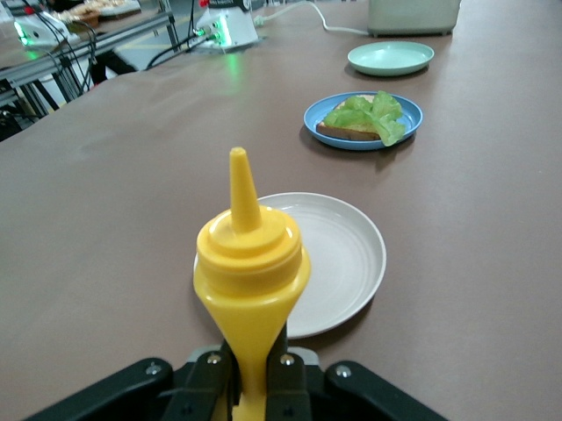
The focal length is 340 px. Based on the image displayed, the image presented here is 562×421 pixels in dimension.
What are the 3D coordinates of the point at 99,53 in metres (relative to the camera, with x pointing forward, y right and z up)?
(1.590, -0.867, 0.748)

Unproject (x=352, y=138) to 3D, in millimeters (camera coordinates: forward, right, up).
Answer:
(548, 112, 119)

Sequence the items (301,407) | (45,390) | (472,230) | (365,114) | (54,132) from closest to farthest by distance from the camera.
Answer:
(301,407) < (45,390) < (472,230) < (365,114) < (54,132)

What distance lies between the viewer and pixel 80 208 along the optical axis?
1.645ft

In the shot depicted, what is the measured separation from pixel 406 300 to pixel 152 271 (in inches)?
10.94

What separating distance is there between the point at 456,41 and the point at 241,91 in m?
0.61

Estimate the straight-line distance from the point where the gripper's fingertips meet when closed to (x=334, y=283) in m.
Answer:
0.19

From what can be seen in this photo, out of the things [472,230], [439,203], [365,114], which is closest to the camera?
[472,230]

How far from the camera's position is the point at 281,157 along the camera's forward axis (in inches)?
21.74

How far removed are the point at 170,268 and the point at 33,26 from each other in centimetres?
162.6

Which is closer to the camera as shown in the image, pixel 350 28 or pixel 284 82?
pixel 284 82

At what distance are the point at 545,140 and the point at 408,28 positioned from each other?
0.64 metres

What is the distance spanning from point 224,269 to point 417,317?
10.32 inches

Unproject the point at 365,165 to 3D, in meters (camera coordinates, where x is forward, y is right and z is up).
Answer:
(0.510, 0.124, 0.070)

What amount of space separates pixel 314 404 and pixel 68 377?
0.971 feet

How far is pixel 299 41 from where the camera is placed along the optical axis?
107.6cm

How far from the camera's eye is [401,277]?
35.0cm

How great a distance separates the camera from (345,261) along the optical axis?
1.196 feet

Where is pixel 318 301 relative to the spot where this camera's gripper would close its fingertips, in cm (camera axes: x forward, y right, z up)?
(16.7, 4.5, -2.7)

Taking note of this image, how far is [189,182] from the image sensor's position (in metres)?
0.52

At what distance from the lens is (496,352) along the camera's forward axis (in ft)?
0.93

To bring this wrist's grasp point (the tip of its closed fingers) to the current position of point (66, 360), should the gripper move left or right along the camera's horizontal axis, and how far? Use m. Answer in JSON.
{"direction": "left", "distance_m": 0.193}

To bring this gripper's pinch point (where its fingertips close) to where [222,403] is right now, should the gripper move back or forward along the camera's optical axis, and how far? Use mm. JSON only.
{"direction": "back", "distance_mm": 59}

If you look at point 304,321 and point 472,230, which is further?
point 472,230

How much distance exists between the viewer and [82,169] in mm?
588

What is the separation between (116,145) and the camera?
2.119 feet

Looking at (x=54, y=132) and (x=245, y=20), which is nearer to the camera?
(x=54, y=132)
